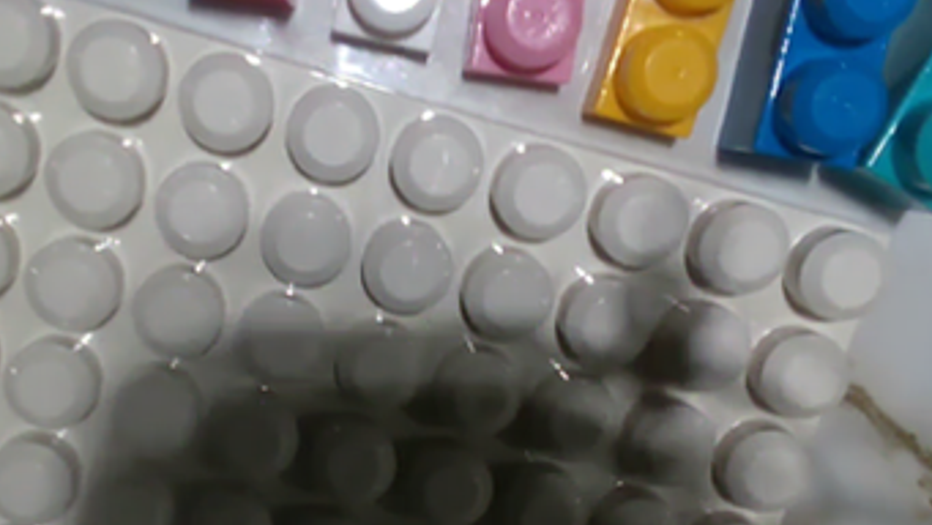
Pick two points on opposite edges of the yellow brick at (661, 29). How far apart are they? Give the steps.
Actual size ~ 3.1 cm
Opposite edges: (617, 15), (716, 46)
Apparent size = sqrt((716 - 617)**2 + (46 - 15)**2) = 104 px
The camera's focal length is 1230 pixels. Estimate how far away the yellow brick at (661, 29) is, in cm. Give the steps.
Depth = focal length * actual size / apparent size = 1230 * 3.1 / 104 = 36.7 cm
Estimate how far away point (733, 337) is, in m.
0.39
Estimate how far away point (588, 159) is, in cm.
37.7
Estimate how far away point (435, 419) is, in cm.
38.9
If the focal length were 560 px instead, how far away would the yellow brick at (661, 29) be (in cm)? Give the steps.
Depth = focal length * actual size / apparent size = 560 * 3.1 / 104 = 16.7 cm
